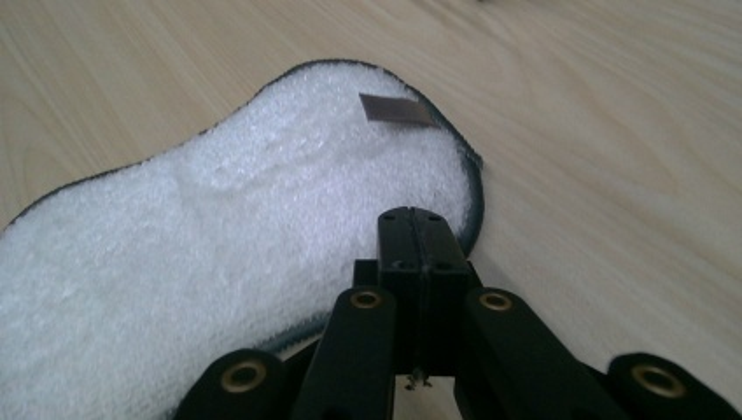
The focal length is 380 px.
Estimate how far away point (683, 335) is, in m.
0.11
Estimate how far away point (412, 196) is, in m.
0.12
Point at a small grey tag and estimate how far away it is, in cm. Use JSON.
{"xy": [396, 109], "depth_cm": 14.6}
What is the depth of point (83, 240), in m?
0.14
